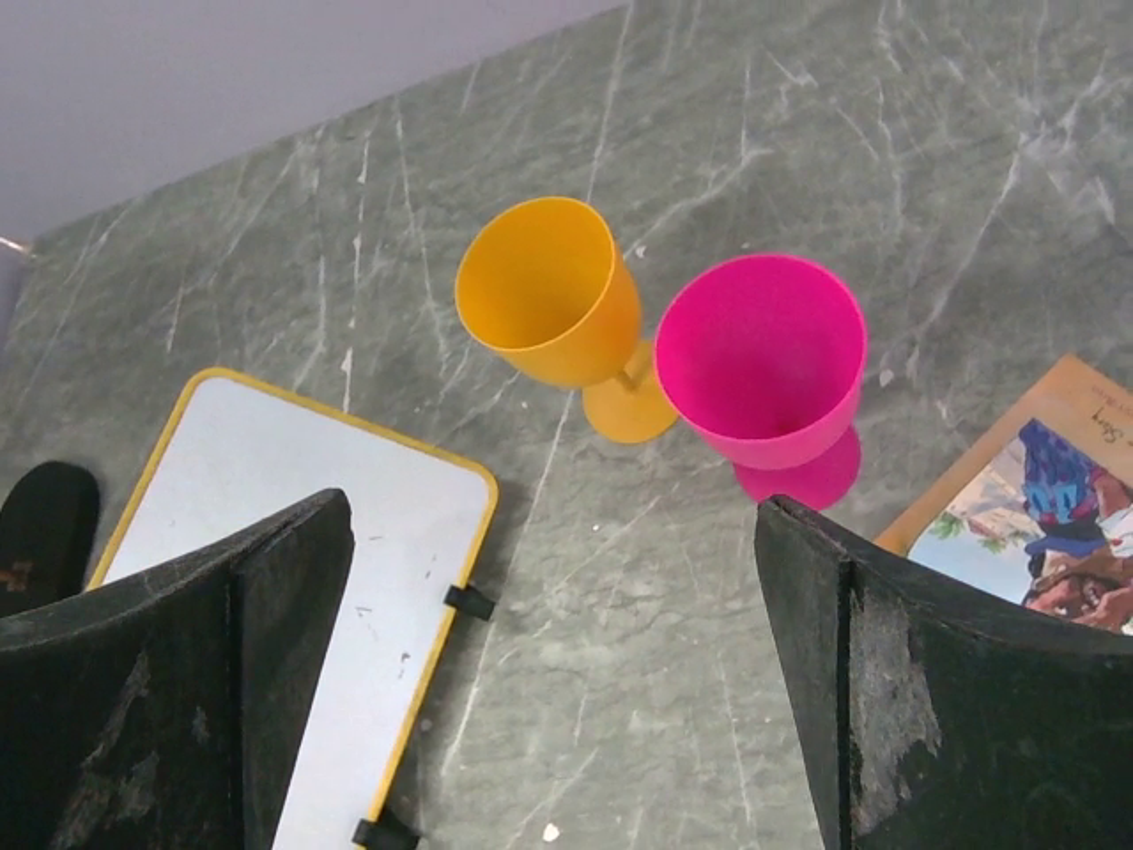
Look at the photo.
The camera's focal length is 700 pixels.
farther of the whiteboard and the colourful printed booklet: whiteboard
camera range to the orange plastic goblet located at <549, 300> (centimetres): 39.5
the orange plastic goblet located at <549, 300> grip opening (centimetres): 7.3
